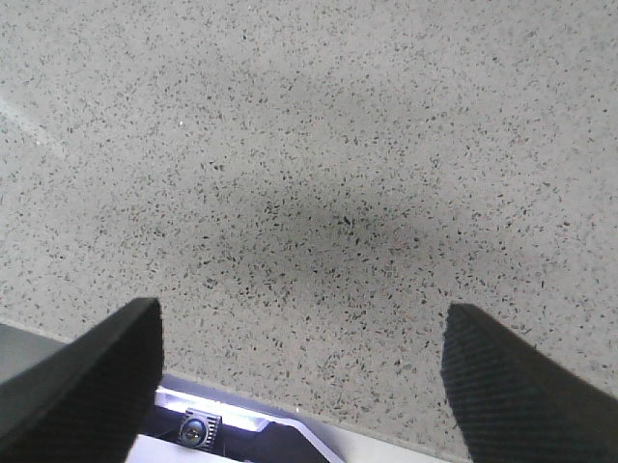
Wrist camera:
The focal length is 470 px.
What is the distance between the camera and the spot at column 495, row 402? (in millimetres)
~92 mm

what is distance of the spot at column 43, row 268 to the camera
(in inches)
~10.7 in

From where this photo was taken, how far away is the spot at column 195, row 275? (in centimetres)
~26.5 cm

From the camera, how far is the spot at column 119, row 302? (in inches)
~10.4 in

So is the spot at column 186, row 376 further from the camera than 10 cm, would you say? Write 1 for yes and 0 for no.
1

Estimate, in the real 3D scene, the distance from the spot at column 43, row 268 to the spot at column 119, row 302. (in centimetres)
~5.0 cm

